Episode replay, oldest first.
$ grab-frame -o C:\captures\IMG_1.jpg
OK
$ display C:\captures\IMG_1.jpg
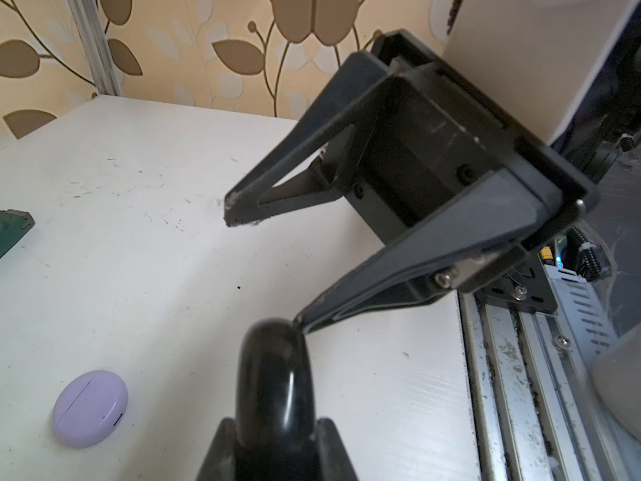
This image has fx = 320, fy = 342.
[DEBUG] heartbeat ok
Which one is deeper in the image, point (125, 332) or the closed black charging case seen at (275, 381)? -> point (125, 332)
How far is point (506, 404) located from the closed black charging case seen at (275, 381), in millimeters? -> 257
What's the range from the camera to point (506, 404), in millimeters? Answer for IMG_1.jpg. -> 265
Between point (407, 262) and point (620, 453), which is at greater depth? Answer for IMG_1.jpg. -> point (620, 453)
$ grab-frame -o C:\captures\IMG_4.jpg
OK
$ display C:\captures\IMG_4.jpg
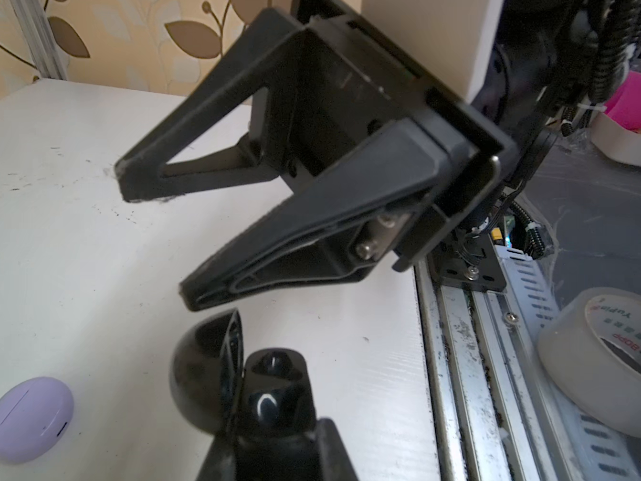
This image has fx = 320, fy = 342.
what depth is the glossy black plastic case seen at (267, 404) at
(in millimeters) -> 79
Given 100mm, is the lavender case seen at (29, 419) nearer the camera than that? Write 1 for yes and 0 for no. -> 0
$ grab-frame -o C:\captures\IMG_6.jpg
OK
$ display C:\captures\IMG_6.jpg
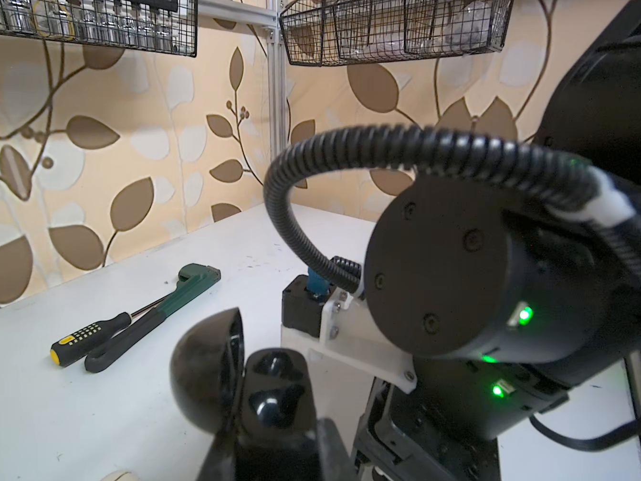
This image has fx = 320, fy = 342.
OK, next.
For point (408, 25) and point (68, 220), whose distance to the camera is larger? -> point (408, 25)
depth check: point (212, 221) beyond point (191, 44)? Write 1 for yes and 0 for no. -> 1
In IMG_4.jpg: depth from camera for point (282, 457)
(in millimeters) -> 68
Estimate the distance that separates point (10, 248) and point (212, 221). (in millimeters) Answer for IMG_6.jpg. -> 403
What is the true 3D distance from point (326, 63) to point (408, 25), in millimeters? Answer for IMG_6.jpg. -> 187
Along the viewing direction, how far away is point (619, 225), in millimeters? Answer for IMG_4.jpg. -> 451
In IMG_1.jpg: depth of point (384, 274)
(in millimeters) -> 102
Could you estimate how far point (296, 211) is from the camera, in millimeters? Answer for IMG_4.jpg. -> 88
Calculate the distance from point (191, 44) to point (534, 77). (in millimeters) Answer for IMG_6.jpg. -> 564
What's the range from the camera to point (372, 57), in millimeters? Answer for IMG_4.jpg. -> 113
